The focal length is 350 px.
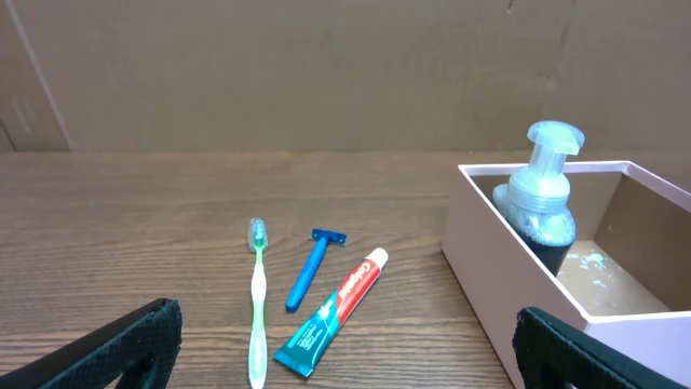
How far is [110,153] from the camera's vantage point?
0.59m

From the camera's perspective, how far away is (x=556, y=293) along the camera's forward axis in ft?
0.67

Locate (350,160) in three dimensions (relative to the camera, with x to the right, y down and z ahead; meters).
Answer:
(0.007, -0.059, 0.583)

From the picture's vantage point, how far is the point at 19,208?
44.2 centimetres

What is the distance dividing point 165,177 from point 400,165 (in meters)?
0.36

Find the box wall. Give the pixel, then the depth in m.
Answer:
(507, 275), 0.258 m

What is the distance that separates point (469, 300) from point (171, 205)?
1.233 ft

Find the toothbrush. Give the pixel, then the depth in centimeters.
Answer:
[257, 306], 30.4 centimeters

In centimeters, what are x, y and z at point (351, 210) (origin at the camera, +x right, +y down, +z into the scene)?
(0.7, 1.8, 45.3)

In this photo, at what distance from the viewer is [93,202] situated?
1.496ft

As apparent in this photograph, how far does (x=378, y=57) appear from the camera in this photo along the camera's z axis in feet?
1.75

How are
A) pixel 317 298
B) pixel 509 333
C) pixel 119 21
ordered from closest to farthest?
pixel 509 333, pixel 317 298, pixel 119 21

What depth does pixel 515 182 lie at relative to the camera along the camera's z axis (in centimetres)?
27.0

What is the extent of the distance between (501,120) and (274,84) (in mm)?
386

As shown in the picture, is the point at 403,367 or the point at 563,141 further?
the point at 403,367

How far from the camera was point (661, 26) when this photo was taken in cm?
53.4

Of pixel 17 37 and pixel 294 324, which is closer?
pixel 294 324

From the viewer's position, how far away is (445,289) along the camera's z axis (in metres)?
0.34

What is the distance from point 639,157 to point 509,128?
0.24 metres
